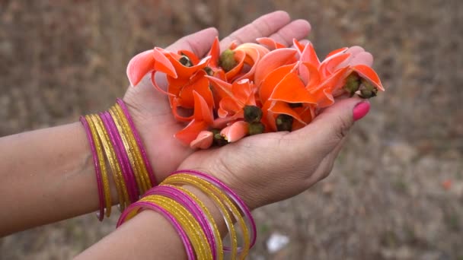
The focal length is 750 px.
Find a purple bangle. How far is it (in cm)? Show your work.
Position in the image: (97, 168)
Endpoints: (84, 116), (102, 220)
Apparent span = sqrt((102 - 84)^2 + (220 - 116)^2) = 106 px
Actual span ≈ 6.6 cm
Distance from the camera = focal length * actual span / apparent span = 750 * 6.6 / 106 = 46.7 cm
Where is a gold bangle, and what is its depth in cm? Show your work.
Position in the image: (101, 165)
Endpoints: (91, 115), (110, 214)
Apparent span = sqrt((110 - 91)^2 + (214 - 115)^2) = 101 px
Actual span ≈ 6.3 cm
Distance from the camera = focal length * actual span / apparent span = 750 * 6.3 / 101 = 46.8 cm
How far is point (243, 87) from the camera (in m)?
0.452
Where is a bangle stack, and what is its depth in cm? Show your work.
Position in the image: (118, 156)
Endpoints: (109, 109), (126, 207)
Apparent span = sqrt((126 - 109)^2 + (207 - 109)^2) = 99 px
Actual span ≈ 6.1 cm
Distance from the camera = focal length * actual span / apparent span = 750 * 6.1 / 99 = 46.2 cm
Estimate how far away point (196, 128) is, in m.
0.467
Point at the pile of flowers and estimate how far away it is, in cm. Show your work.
Position in the image: (250, 88)
Endpoints: (132, 84), (378, 81)
Apparent span = sqrt((378 - 132)^2 + (84 - 81)^2) = 246 px
Actual span ≈ 15.1 cm
Distance from the camera = focal length * actual span / apparent span = 750 * 15.1 / 246 = 46.0 cm
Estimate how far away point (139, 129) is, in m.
0.483
